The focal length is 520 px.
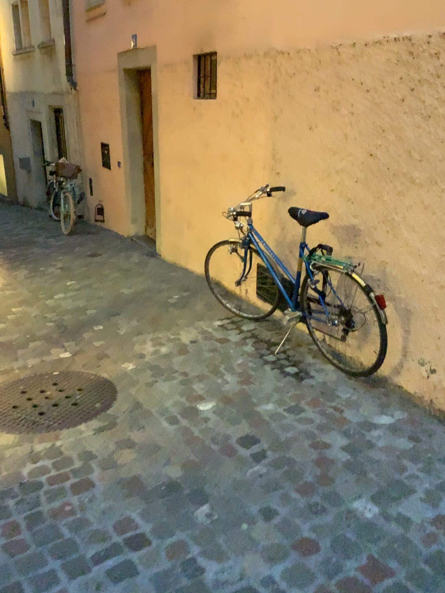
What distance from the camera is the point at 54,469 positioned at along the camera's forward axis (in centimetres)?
216

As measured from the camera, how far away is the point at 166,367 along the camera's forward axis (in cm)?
322

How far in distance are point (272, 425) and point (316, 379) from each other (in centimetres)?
60

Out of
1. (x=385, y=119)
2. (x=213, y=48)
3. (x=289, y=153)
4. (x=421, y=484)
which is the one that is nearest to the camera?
(x=421, y=484)

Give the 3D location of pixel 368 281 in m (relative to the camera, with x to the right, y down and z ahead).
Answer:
(0.83, -0.09, 3.00)

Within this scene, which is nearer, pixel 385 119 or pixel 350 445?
pixel 350 445

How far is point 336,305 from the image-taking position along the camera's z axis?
122 inches

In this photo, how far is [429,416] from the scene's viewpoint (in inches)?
103

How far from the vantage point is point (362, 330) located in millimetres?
3037

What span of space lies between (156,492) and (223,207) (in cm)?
289

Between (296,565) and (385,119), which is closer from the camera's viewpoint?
(296,565)

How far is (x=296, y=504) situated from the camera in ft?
6.50

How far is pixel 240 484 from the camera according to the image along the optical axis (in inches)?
82.3

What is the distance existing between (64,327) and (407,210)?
2.54 metres

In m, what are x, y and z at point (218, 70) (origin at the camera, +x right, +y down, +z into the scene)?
(-0.03, -1.85, 4.24)

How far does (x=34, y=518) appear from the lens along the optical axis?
1.87 metres

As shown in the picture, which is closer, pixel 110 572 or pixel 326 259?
pixel 110 572

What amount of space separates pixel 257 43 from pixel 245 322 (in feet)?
6.60

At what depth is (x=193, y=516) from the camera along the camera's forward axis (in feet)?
6.25

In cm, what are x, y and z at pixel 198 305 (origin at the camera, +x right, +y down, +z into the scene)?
(-20, 8, 432)

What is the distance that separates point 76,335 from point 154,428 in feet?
4.80

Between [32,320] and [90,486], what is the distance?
227 centimetres

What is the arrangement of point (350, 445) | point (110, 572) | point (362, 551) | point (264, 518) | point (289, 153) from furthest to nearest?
point (289, 153) > point (350, 445) > point (264, 518) > point (362, 551) > point (110, 572)
